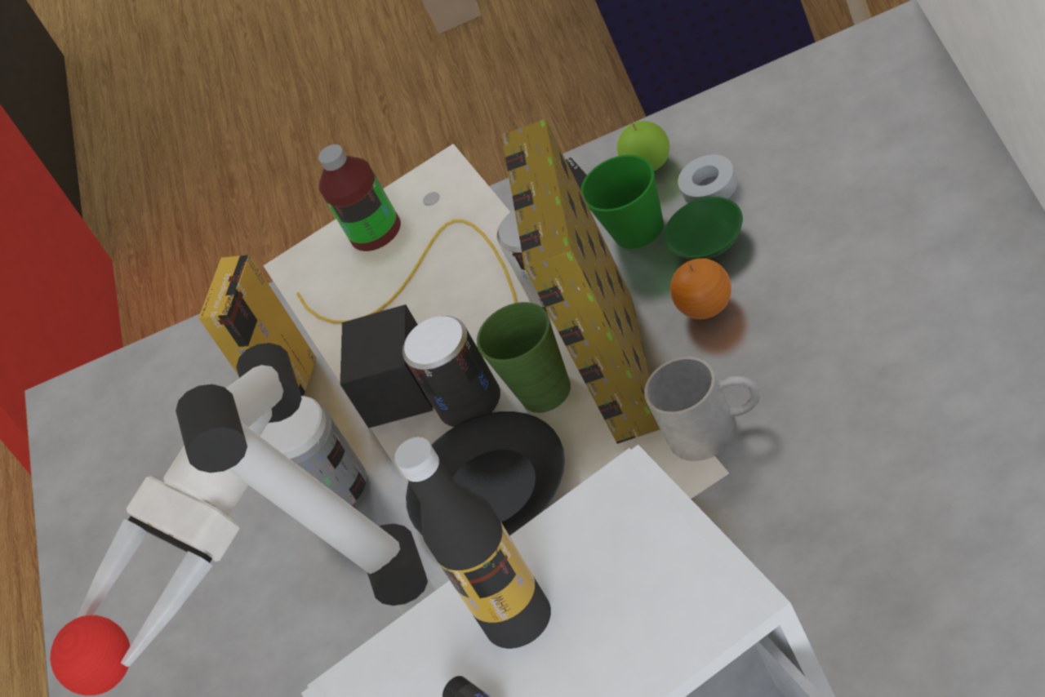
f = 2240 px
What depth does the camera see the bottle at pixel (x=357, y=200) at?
Roughly 2.63 m.

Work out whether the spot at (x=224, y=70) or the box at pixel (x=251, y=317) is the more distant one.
The spot at (x=224, y=70) is deeper.

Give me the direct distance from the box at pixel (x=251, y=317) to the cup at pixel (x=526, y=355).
About 0.33 m, straight-line.

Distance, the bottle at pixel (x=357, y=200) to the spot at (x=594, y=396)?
roughly 0.48 m

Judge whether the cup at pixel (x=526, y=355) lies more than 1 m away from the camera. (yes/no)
Yes.

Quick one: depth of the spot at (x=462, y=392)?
About 2.39 m.

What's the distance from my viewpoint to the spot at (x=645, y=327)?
Its depth is about 2.44 m.

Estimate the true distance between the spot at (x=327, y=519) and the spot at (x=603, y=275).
I get 0.42 m.

